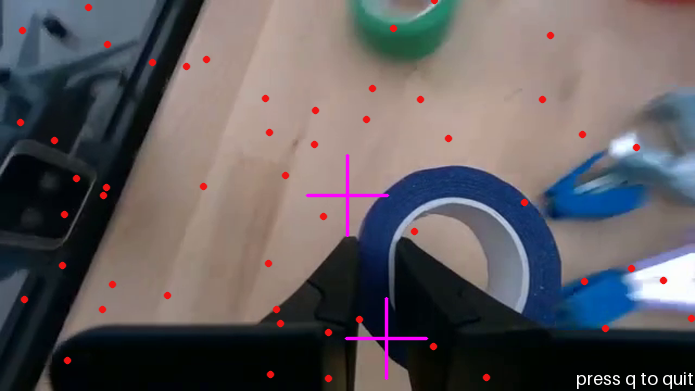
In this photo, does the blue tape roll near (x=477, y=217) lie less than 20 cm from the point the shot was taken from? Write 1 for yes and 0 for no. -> 1
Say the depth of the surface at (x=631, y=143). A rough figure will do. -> About 16 cm from the camera.
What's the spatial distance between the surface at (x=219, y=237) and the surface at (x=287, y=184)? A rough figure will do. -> My estimate is 5 cm.
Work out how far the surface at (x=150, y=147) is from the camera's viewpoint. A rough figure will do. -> I'd estimate 21 cm.
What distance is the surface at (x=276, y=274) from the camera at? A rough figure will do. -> Estimated at 18 cm.
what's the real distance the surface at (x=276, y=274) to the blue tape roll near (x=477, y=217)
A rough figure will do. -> Straight line: 11 cm.
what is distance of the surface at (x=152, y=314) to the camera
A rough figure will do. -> I'd estimate 19 cm.
